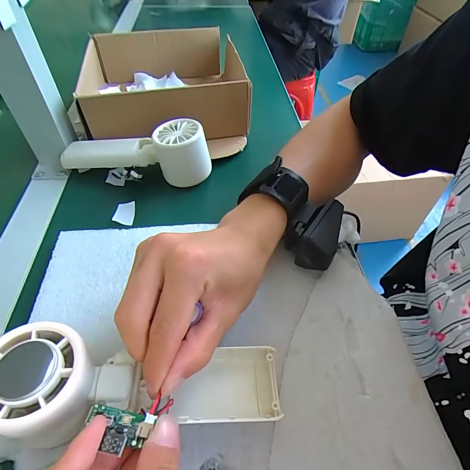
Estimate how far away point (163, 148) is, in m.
0.320
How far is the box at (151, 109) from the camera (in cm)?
44.6
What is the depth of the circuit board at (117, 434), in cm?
15.4
